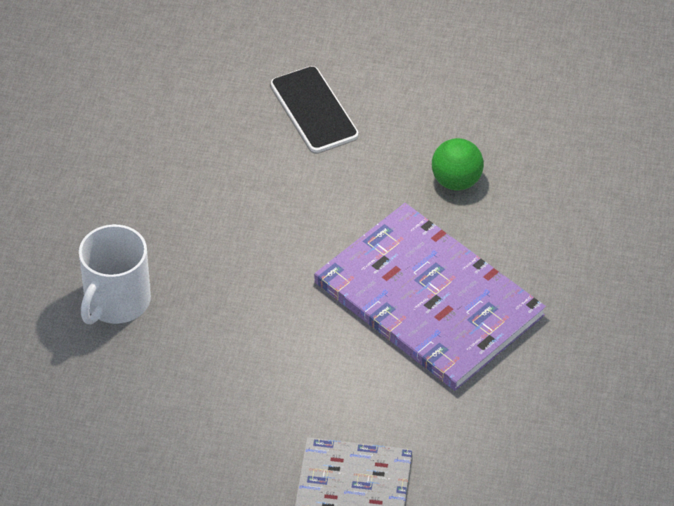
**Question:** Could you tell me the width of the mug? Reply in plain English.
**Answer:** The real-world width of the mug is close to 0.3 ft.

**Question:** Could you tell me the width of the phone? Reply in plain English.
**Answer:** The real-world width of the phone is close to 0.2 ft.

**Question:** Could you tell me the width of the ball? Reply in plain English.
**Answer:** The real-world width of the ball is close to 0.2 ft.

